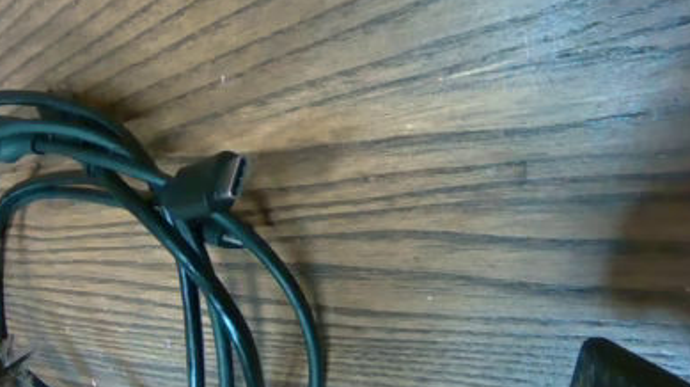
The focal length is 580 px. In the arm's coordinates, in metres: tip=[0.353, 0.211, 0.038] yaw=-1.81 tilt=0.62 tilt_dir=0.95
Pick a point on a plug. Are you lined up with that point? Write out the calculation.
Plug: pixel (199, 192)
Where the gripper would land if lowered vertically: (406, 269)
Gap right in the image ≈ -0.047 m
Gap up in the image ≈ 0.015 m
Image right, in the arm's axes = (cos(yaw), sin(yaw)) = (cos(-1.81), sin(-1.81)) = (-0.237, -0.972)
Image up, in the arm's axes = (-sin(yaw), cos(yaw)) = (0.972, -0.237)
Move = gap right · image right + gap up · image up = -0.047 · (-0.237, -0.972) + 0.015 · (0.972, -0.237) = (0.026, 0.042) m
Target = tip + move = (0.353, 0.211) + (0.026, 0.042) = (0.379, 0.253) m
Distance to move = √(0.026² + 0.042²) = 0.049 m
Lined up (within 0.02 m)? 0.049 ≥ 0.02, so no
